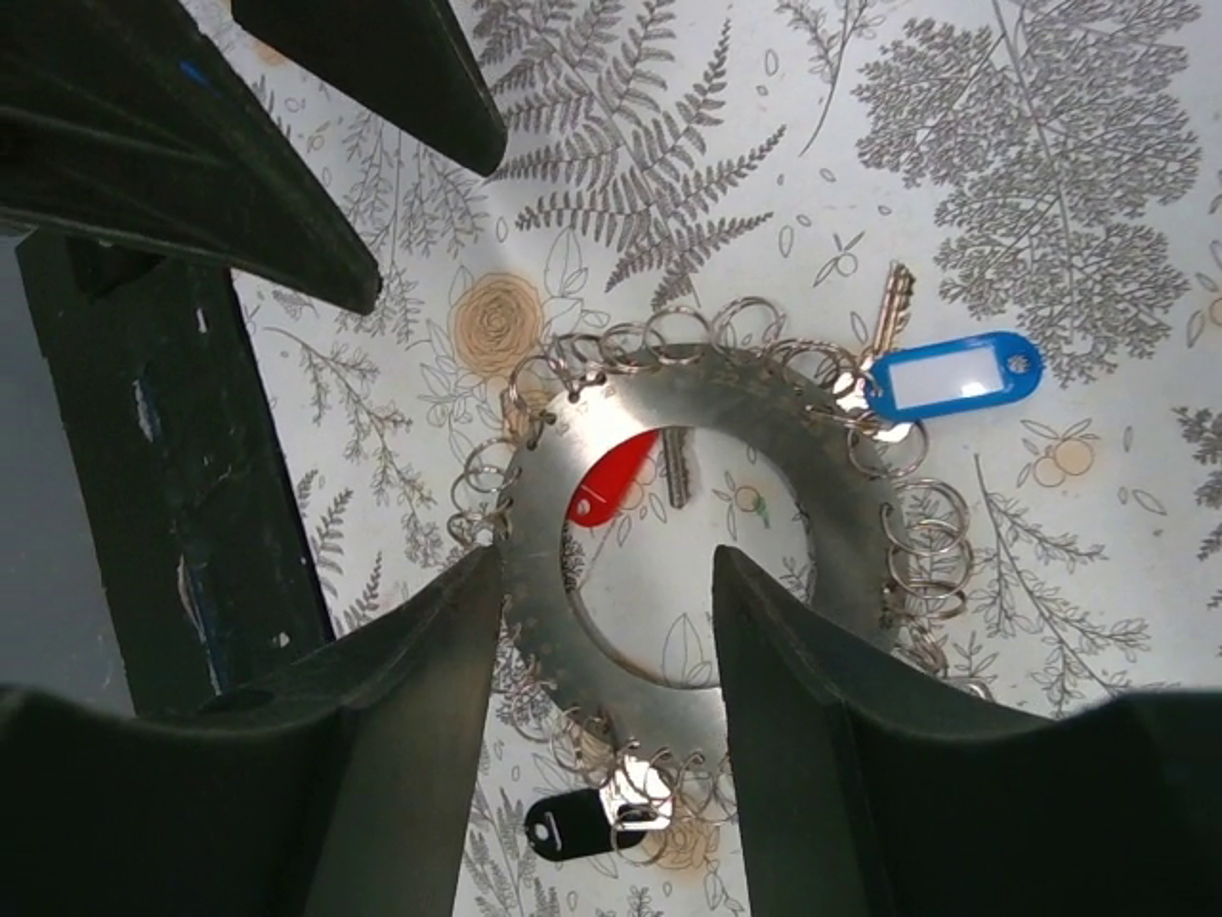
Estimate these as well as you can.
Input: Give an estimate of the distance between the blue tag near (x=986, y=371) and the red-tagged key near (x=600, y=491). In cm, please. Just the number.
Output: 12.7
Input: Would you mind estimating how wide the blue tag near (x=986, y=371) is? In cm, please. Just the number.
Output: 2.1
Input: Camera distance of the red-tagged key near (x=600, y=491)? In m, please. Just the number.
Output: 0.261
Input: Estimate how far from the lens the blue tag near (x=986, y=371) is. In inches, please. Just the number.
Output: 8.6
